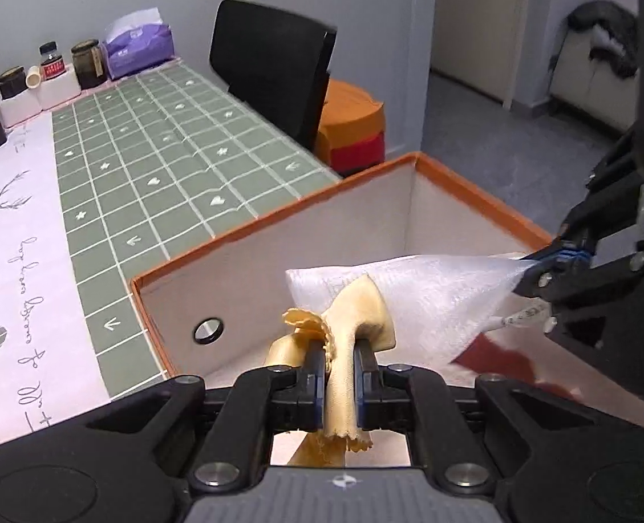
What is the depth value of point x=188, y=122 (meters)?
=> 0.586
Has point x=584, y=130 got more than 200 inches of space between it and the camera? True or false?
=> False.
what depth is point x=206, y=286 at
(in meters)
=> 0.246
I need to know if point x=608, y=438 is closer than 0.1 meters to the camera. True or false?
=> True.
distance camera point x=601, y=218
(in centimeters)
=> 15.6
